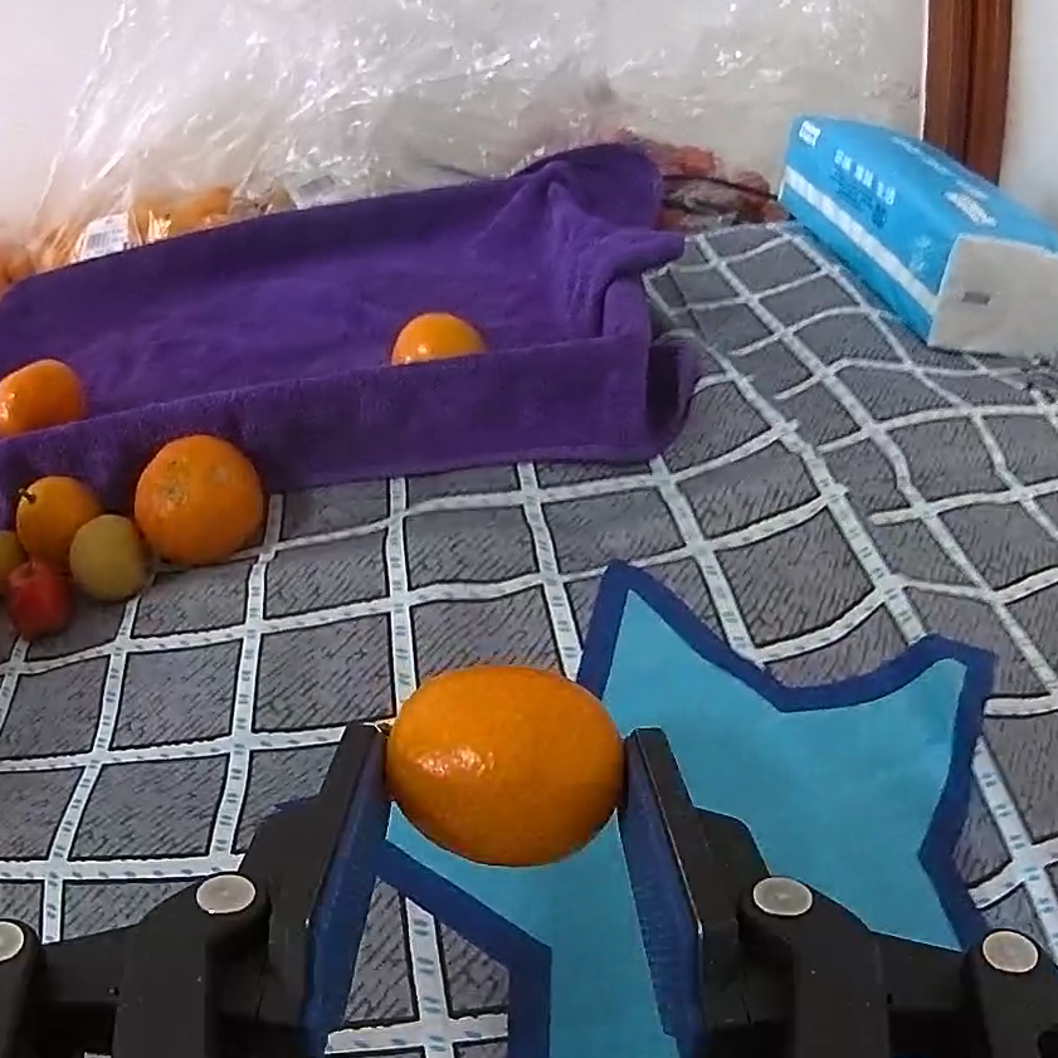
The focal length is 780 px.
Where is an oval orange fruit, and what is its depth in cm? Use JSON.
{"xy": [429, 334], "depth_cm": 26.2}
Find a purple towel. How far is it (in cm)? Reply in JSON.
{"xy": [254, 334], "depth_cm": 34.5}
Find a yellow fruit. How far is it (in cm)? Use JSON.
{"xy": [108, 561], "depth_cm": 21.7}
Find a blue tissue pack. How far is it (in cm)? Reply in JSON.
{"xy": [940, 243], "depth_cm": 25.6}
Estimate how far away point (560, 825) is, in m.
0.100
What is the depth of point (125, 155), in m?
0.433
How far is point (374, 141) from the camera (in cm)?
40.0
